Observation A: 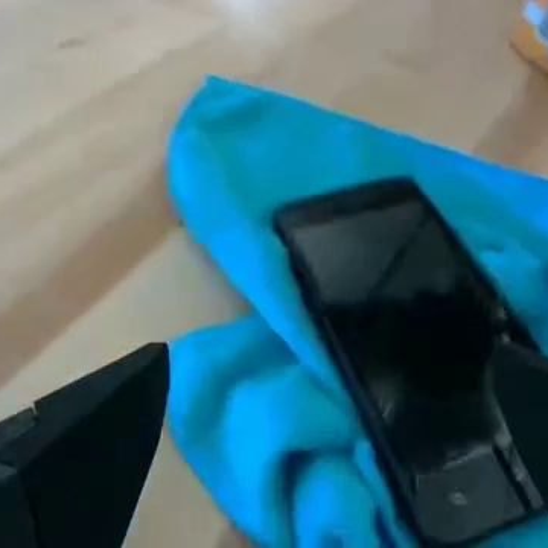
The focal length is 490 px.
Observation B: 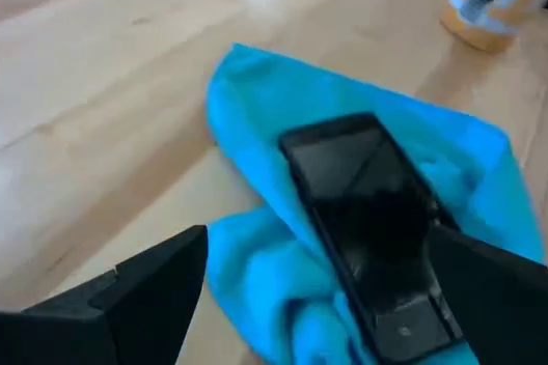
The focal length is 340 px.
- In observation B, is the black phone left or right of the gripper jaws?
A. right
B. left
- A
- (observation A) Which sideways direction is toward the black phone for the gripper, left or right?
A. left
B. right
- B
